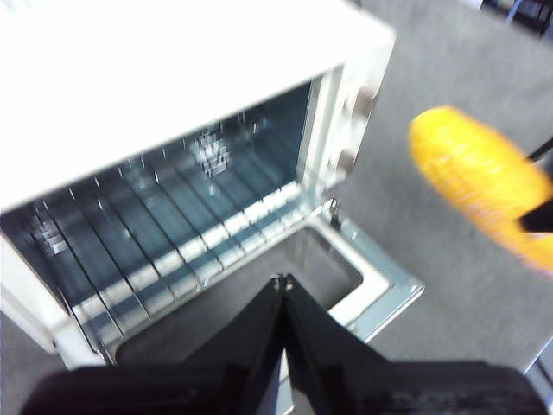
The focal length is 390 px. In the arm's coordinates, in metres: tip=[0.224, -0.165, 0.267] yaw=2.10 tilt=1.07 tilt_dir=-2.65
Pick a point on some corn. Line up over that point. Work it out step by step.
Corn: pixel (484, 186)
Going straight down, the gripper lands: below the image
Offset right in the image: about 0.115 m
Offset up in the image: about 0.096 m
Image right, in the arm's axes = (cos(yaw), sin(yaw)) = (cos(2.10), sin(2.10)) = (-0.505, 0.863)
Image up, in the arm's axes = (-sin(yaw), cos(yaw)) = (-0.863, -0.505)
Move = offset right * image right + offset up * image up = 0.115 * (-0.505, 0.863) + 0.096 * (-0.863, -0.505) = (-0.141, 0.051) m
New position = tip + move = (0.224, -0.165) + (-0.141, 0.051) = (0.083, -0.114) m
Distance to move = sqrt((-0.141)^2 + 0.051^2) = 0.150 m
Lined up to begin with (within 0.02 m)? 0.150 >= 0.02, so no
